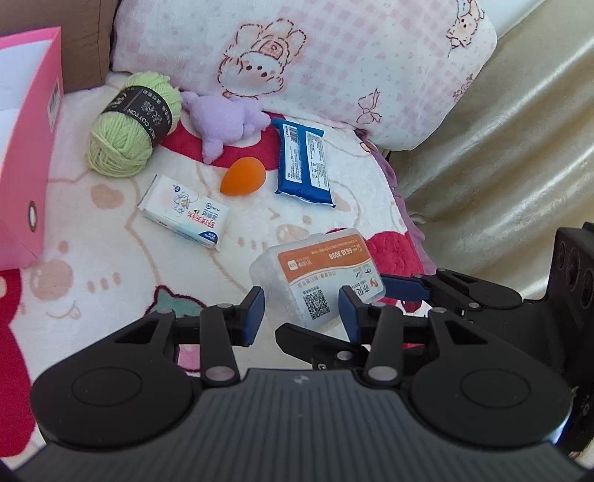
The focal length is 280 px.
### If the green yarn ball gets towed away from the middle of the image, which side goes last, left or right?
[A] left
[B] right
[B]

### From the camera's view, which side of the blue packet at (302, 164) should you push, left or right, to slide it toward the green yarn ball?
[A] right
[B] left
[A]

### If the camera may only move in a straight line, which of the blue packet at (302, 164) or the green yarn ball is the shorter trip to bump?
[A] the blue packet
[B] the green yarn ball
[B]

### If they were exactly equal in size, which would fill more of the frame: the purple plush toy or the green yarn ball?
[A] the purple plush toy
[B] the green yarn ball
[B]

